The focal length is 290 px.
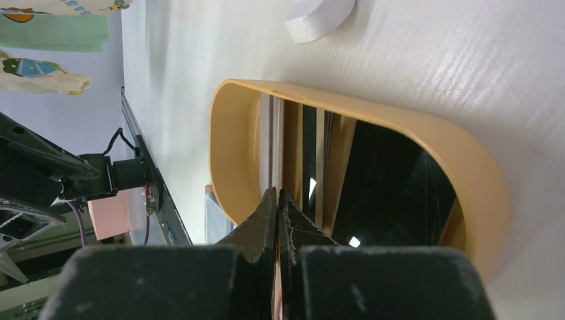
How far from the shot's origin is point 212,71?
308mm

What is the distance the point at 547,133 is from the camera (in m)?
0.099

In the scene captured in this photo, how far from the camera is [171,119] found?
1.479 ft

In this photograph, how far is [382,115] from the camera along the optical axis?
110mm

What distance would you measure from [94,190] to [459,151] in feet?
1.945

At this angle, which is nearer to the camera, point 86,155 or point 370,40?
point 370,40

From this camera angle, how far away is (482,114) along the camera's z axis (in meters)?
0.114

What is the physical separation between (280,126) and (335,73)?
0.048 metres

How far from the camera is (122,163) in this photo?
587 mm

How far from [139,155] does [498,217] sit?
0.677m

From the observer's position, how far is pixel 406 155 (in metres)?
0.126

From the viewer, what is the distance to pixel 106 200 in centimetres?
97.4

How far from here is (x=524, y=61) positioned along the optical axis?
10.1 cm

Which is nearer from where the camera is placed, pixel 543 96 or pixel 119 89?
pixel 543 96

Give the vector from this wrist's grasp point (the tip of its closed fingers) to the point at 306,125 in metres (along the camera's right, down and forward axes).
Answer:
(0.017, -0.039, 0.029)

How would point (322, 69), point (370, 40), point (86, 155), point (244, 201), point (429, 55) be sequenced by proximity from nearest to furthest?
point (429, 55)
point (370, 40)
point (322, 69)
point (244, 201)
point (86, 155)

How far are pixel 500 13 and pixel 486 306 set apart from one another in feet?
0.386

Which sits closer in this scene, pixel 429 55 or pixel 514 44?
pixel 514 44

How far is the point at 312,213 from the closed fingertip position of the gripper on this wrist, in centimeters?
4.4

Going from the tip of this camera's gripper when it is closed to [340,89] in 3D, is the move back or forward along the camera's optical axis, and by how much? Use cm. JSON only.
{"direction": "forward", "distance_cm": 2.1}

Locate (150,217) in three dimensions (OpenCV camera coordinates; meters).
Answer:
(-0.310, 0.133, 0.681)

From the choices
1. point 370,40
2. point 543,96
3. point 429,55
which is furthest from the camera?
point 370,40

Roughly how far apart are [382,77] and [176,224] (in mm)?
464

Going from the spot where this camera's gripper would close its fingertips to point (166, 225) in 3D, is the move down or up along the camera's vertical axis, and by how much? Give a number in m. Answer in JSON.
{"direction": "down", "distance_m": 0.107}

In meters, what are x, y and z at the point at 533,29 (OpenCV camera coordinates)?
(0.087, -0.045, 0.098)

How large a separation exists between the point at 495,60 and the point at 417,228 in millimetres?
74

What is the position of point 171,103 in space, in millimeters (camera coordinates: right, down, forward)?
(-168, -88, 440)
